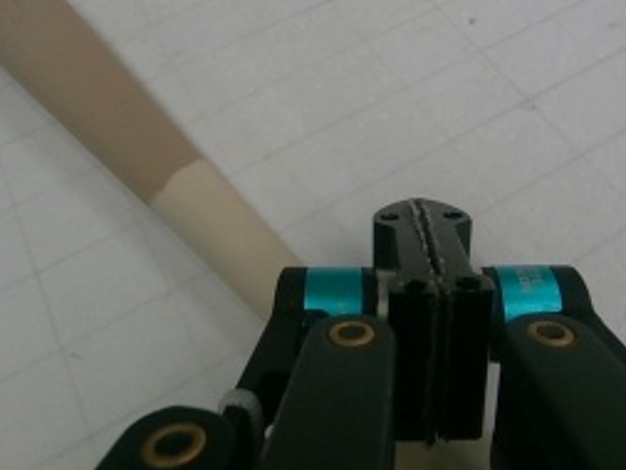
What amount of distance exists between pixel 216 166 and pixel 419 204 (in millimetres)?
54

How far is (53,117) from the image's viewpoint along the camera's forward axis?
0.141 metres

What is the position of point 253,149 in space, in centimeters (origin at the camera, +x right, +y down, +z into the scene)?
(-1.4, -2.0, 12.9)

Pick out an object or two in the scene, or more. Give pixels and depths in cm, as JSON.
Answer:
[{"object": "handle", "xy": [72, 92], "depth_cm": 13.8}]

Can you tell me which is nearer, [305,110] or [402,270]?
[402,270]

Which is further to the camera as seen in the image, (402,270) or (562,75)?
(562,75)

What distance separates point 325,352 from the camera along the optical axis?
0.066m

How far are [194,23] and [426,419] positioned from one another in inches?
4.85

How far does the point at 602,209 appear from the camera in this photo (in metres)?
0.110

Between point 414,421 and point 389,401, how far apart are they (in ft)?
0.071

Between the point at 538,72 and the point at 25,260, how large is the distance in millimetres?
128

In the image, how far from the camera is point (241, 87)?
5.44 inches

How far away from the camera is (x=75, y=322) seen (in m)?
0.115

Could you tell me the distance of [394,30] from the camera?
0.141 meters

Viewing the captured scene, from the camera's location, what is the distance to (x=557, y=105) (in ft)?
0.407

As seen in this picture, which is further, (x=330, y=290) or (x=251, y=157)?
(x=251, y=157)

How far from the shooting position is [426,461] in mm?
82

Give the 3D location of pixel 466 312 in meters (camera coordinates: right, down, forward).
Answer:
(0.021, 0.011, 0.072)
